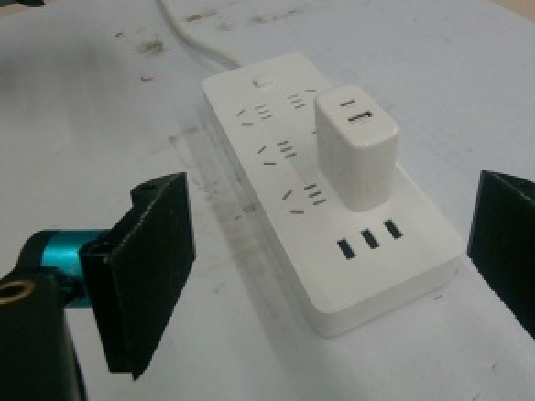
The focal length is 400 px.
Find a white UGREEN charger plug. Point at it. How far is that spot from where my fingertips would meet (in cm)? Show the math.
Where the fingertips would meet: pixel (331, 242), depth ≈ 11.2 cm
White UGREEN charger plug: pixel (358, 132), depth ≈ 18.5 cm
Forward = object depth − fingertip depth = 18.5 − 11.2 = 7.3 cm
Right of the fingertips ≈ 1.8 cm
Down from the fingertips ≈ -4.7 cm
Total distance = √(forward² + right² + down²) = √(7.3² + 1.8² + (-4.7)²) = 8.9 cm
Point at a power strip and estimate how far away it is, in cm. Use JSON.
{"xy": [367, 259], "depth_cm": 20.1}
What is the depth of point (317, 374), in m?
0.197
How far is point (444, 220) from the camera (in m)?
0.211
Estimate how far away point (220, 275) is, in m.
0.233
